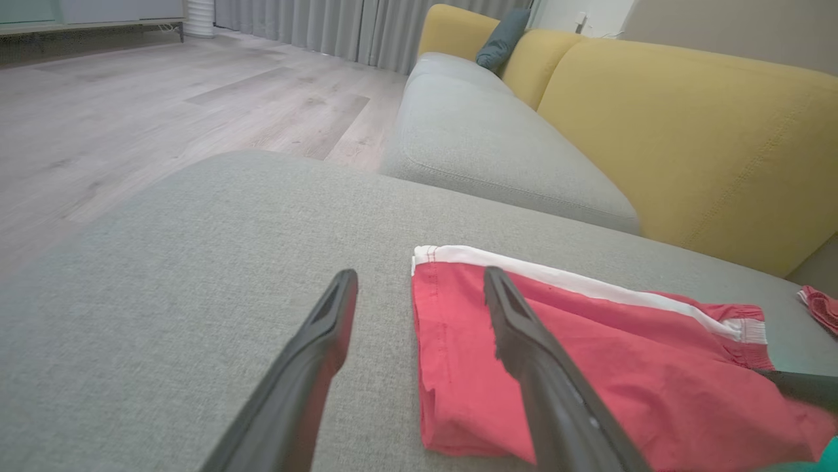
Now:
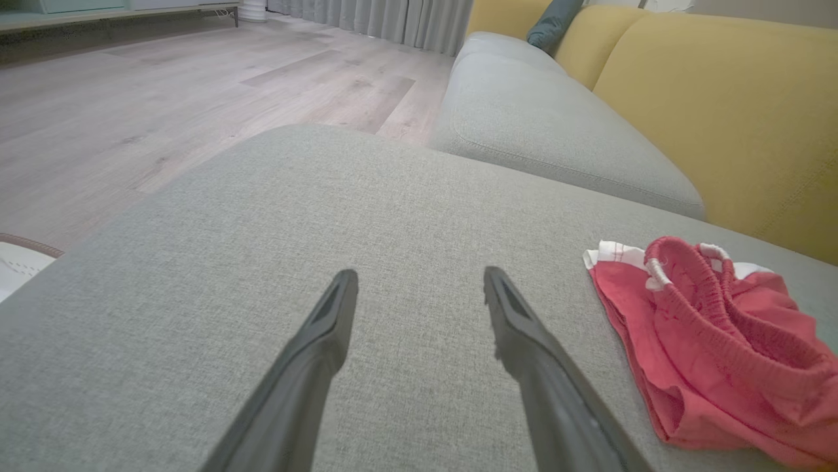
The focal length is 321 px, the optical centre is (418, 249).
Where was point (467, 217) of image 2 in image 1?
[410, 247]
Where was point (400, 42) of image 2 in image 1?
[354, 60]
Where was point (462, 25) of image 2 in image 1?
[415, 44]
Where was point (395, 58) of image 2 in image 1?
[349, 75]
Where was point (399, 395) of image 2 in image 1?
[333, 446]
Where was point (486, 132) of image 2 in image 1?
[434, 155]
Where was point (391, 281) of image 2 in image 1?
hidden
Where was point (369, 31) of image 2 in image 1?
[322, 49]
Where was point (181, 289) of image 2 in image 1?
[96, 346]
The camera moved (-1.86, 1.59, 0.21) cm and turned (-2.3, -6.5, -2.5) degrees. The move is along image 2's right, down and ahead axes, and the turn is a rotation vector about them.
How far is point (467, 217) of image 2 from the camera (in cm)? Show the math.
Match in image 1: (410, 247)
Lens distortion: small
With the camera's turn undone = (410, 247) rotated by (2.3, 6.5, 2.5) degrees = (447, 235)
Disparity in x = 447 - 467 = -20 px
Pixels from centre = 447 - 418 = 29 px
Depth = (focal length * move right - pixels from centre * move ahead) / disparity = (321 * (-1.86) - 29 * 0.21) / (-20) = (-597.06 - 6.09) / (-20) = -603.15 / (-20) = 30.2 cm
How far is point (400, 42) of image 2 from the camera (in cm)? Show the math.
Match in image 1: (354, 60)
Lens distortion: small
With the camera's turn undone = (354, 60) rotated by (2.3, 6.5, 2.5) degrees = (399, 43)
Disparity in x = 399 - 400 = -1 px, too small to triangulate
Estimated depth ≈ 329.2 cm
